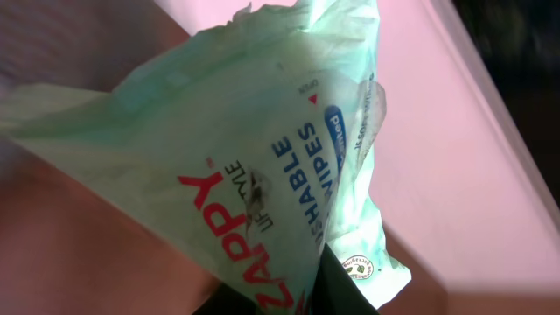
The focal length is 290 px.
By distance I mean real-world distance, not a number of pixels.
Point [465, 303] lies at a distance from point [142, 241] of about 41.3 inches.
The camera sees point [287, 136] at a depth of 2.7 inches.
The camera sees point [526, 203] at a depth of 24.1 inches.
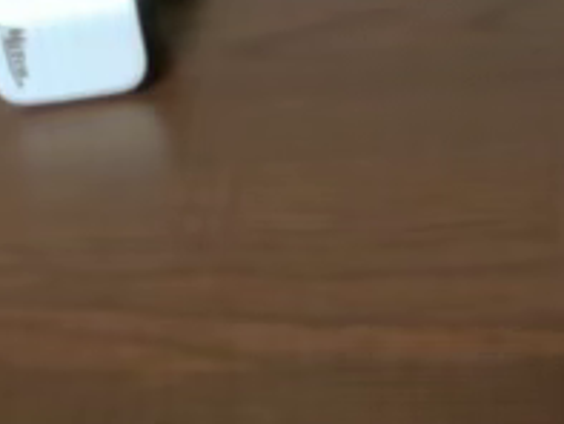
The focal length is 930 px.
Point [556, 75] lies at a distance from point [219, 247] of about 7.3 inches.
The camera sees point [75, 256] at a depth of 15.6 inches.
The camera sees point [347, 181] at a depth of 15.9 inches.
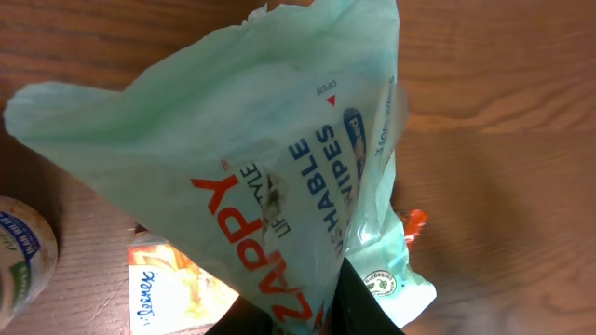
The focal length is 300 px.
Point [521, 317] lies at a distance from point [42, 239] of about 16.8 inches.
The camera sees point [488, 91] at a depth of 11.4 inches.
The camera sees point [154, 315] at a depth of 6.4 inches.
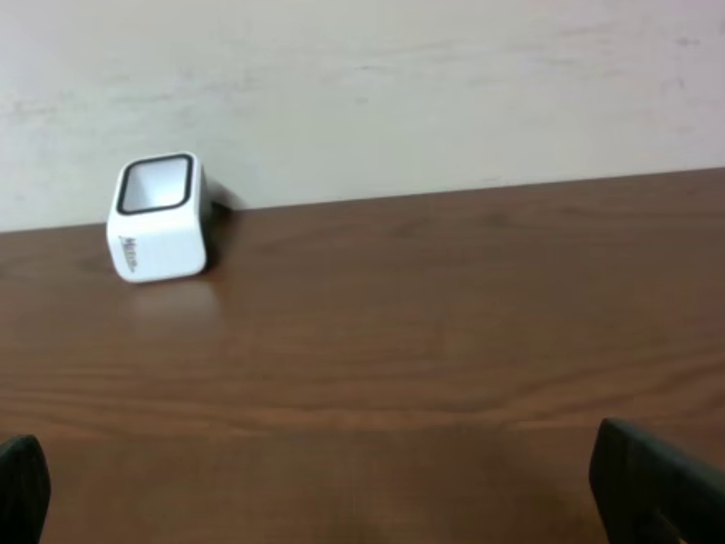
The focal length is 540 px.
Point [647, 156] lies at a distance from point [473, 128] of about 6.8 inches.
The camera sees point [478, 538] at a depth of 9.9 inches.
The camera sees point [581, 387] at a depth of 12.9 inches.
